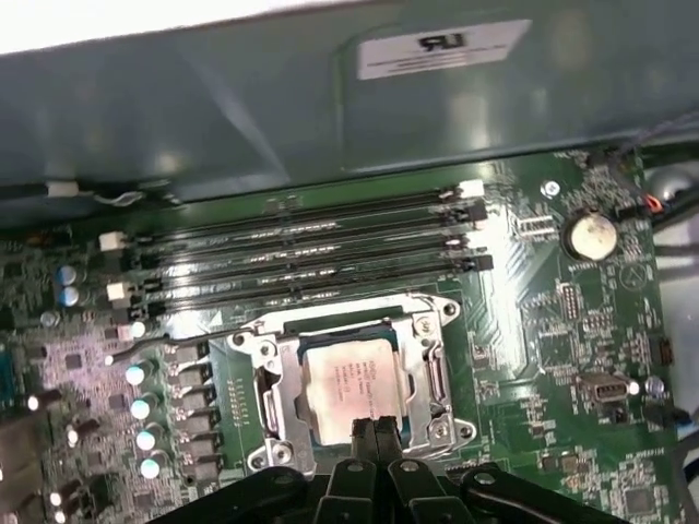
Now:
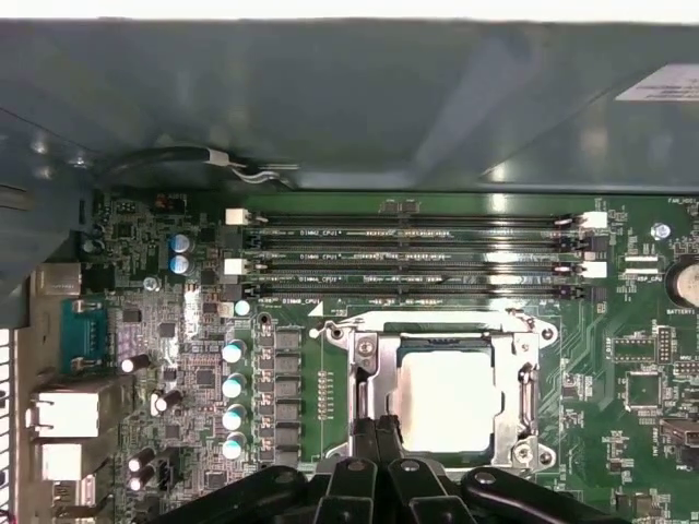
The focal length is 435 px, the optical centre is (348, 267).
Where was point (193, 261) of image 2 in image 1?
[88, 290]
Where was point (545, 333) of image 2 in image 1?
[448, 309]
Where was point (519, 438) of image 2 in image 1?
[433, 416]
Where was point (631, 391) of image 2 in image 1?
[543, 353]
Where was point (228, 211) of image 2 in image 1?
[102, 237]
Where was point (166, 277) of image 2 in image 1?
[64, 310]
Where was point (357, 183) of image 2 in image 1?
[233, 188]
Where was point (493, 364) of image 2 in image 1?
[396, 347]
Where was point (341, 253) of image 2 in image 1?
[231, 260]
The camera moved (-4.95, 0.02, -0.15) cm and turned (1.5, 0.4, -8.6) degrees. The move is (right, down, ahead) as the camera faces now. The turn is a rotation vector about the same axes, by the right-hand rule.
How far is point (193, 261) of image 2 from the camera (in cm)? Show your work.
Same point in image 1: (88, 290)
Lens distortion: small
Corrected for the turn = (88, 290) rotated by (-1.5, -0.4, 8.6) degrees = (82, 262)
Parallax in x = 82 - 193 = -111 px
Pixels from centre = 82 - 348 = -266 px
Depth = (focal length * move right - pixels from centre * move ahead) / parallax = (435 * (-4.95) - (-266) * (-0.15)) / (-111) = (-2153.25 - 39.9) / (-111) = -2193.15 / (-111) = 19.8 cm
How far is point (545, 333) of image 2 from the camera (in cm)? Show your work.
Same point in image 1: (448, 309)
Lens distortion: small
Corrected for the turn = (448, 309) rotated by (-1.5, -0.4, 8.6) degrees = (437, 335)
Parallax in x = 437 - 545 = -108 px
Pixels from centre = 437 - 348 = 89 px
Depth = (focal length * move right - pixels from centre * move ahead) / parallax = (435 * (-4.95) - 89 * (-0.15)) / (-108) = (-2153.25 - (-13.35)) / (-108) = -2139.9 / (-108) = 19.8 cm
